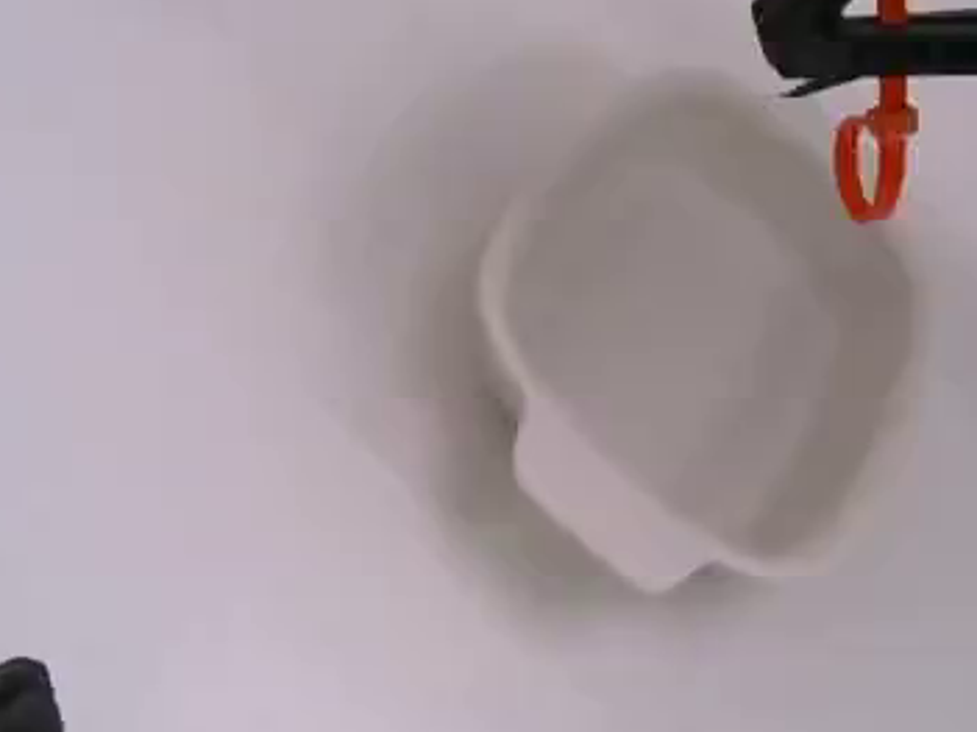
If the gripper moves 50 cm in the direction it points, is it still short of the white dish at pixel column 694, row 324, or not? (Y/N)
N.
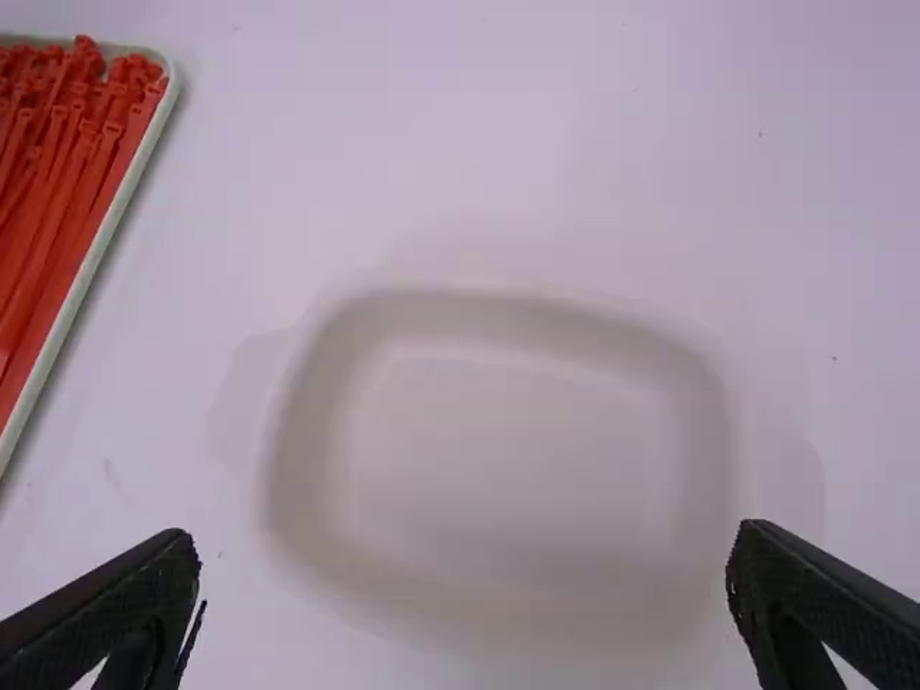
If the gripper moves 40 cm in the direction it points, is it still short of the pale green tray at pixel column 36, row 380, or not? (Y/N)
N.
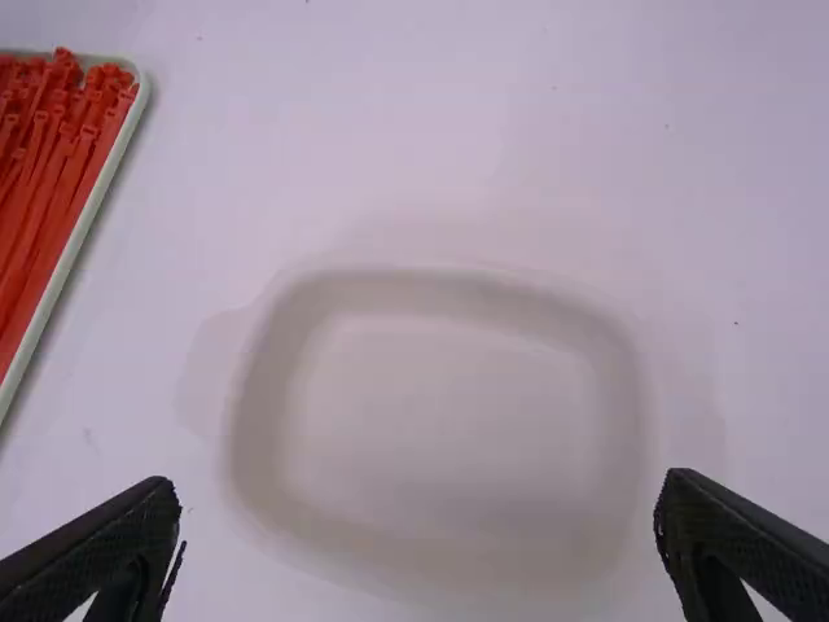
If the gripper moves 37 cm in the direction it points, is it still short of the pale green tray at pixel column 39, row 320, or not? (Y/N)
N.
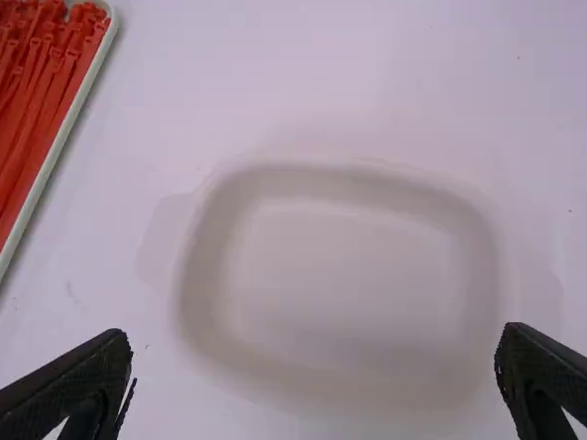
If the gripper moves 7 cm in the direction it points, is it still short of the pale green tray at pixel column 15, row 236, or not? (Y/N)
Y.
